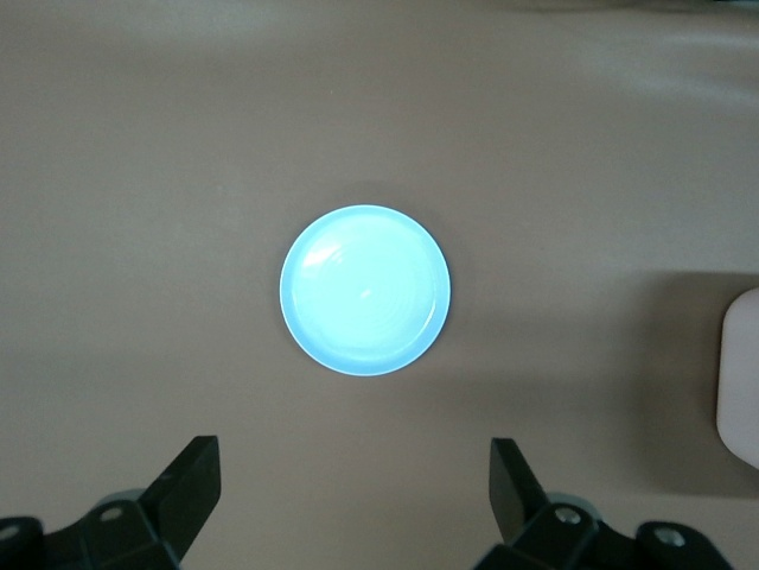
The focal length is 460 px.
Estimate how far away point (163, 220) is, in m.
0.515
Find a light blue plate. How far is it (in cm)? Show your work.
Position in the image: (364, 285)
Edges: (280, 290), (450, 290)
Size in pixels = 450 - 280 = 170 px
True size ~ 18.5 cm
Depth = focal length * true size / size in pixels = 460 * 18.5 / 170 = 50.1 cm
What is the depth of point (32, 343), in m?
0.517
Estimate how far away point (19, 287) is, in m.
0.515
